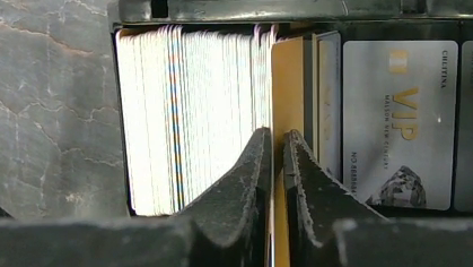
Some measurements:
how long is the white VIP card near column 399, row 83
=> 8 centimeters
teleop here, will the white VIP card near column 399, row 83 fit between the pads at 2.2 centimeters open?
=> No
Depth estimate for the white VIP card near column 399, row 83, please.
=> 21 centimeters
